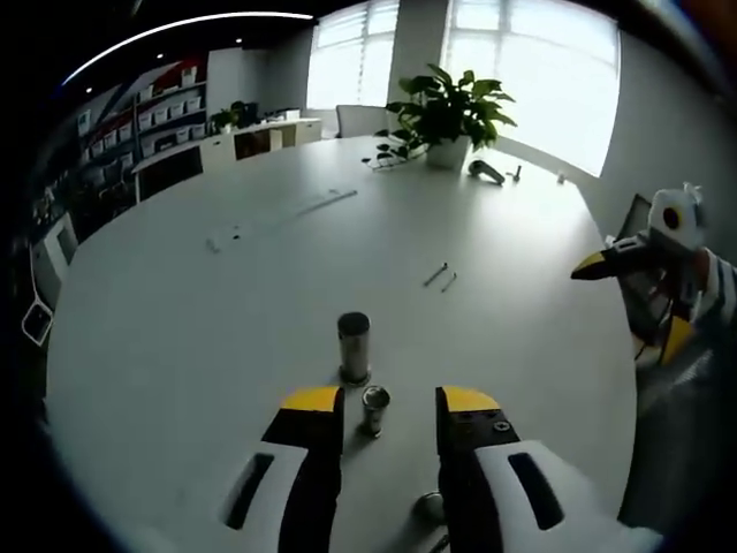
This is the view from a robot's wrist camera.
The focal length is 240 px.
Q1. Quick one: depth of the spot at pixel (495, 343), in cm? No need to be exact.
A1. 22 cm

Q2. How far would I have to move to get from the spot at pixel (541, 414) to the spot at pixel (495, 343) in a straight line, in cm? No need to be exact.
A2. 9 cm

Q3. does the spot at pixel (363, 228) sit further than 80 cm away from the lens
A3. no

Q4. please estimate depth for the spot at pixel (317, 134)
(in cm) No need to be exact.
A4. 263 cm

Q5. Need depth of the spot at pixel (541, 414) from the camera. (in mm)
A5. 159 mm

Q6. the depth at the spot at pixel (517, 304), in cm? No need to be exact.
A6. 26 cm

